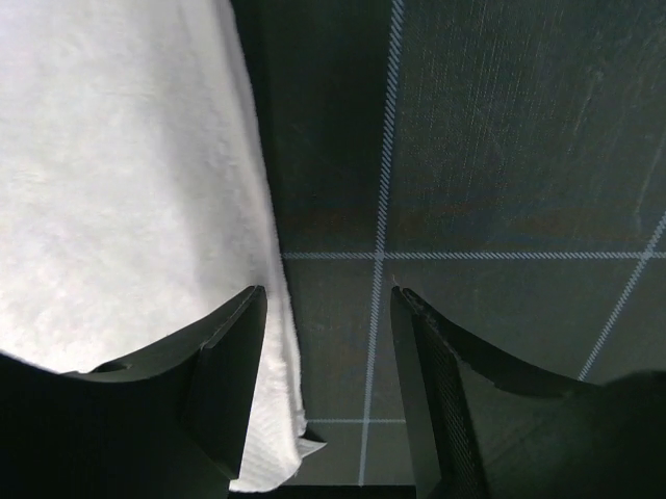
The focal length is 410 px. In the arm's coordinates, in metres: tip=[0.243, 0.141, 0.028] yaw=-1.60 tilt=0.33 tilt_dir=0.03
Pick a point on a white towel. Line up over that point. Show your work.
White towel: at (137, 224)
Going straight down, the gripper lands at: (328, 274)
Gap right in the image ~ -0.067 m
Gap up in the image ~ 0.025 m
Image right, in the arm's axes = (cos(yaw), sin(yaw)) = (cos(-1.60), sin(-1.60)) = (-0.029, -1.000)
Image up, in the arm's axes = (-sin(yaw), cos(yaw)) = (1.000, -0.029)
Move = gap right * image right + gap up * image up = -0.067 * (-0.029, -1.000) + 0.025 * (1.000, -0.029) = (0.027, 0.066) m
Target = tip + move = (0.243, 0.141) + (0.027, 0.066) = (0.270, 0.207) m
Distance to move = sqrt(0.027**2 + 0.066**2) = 0.071 m
Lined up to begin with (within 0.02 m)? 0.071 >= 0.02, so no
